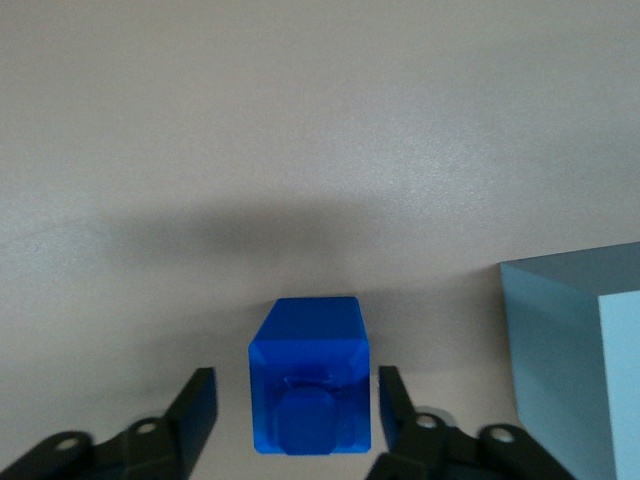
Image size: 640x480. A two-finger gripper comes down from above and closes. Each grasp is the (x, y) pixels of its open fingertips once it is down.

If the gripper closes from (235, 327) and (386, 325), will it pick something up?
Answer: Yes

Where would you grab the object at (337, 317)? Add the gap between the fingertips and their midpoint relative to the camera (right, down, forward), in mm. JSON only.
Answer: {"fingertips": [[234, 372], [393, 371]], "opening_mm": 68, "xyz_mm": [-5, 56, 163]}

